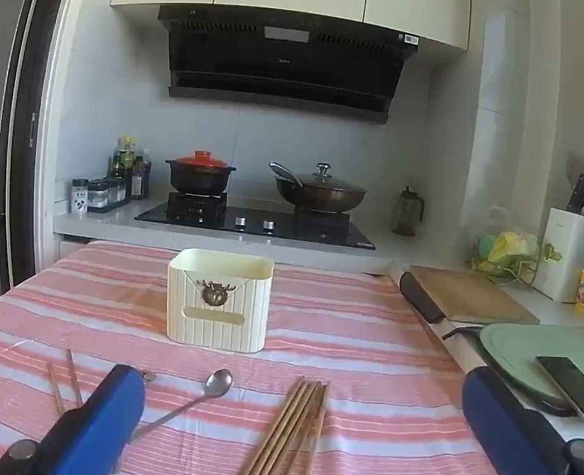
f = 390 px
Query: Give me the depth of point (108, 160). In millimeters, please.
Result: 1384 millimeters
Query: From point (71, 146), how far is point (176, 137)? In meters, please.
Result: 0.534 meters
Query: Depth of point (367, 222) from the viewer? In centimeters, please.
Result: 163.3 centimeters
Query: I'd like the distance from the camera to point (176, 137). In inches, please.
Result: 60.7 inches
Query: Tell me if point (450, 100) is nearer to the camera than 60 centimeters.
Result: no
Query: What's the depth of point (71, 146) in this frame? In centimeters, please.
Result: 107.1 centimeters
